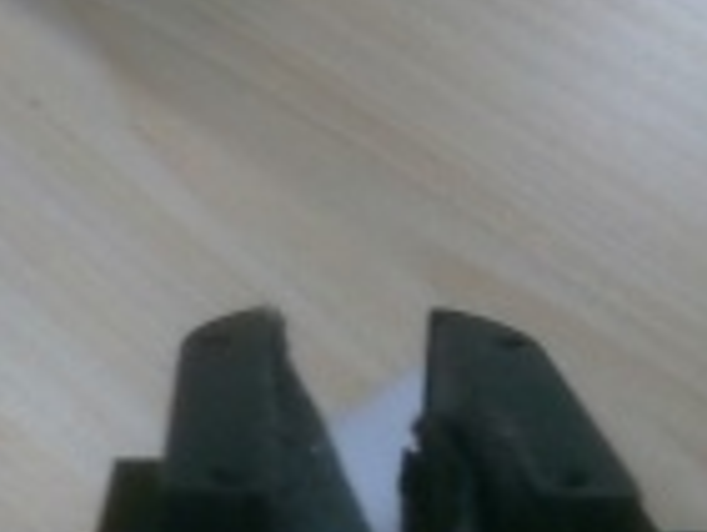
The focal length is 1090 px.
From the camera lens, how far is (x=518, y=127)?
0.204 meters

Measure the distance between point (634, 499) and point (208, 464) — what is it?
0.030m

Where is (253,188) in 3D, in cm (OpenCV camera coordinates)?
(-1.7, -1.3, 18.6)

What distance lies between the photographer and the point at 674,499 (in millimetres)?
167

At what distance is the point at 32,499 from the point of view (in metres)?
0.149

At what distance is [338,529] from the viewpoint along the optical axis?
0.373 ft

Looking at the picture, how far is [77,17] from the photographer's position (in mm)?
201

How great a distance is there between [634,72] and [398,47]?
0.150 ft

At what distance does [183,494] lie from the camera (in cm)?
7.4

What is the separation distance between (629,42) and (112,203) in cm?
10.8

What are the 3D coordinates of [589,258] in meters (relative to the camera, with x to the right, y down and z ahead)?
(0.039, -0.001, 0.190)

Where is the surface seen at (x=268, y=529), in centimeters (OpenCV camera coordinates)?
(-0.6, 1.8, 7.5)

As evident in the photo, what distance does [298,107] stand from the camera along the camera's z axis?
0.197 meters

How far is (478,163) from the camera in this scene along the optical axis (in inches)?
7.78

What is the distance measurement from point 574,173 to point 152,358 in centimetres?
8.4

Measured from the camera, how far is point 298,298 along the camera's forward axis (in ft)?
0.574

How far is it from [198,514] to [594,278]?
4.94 inches
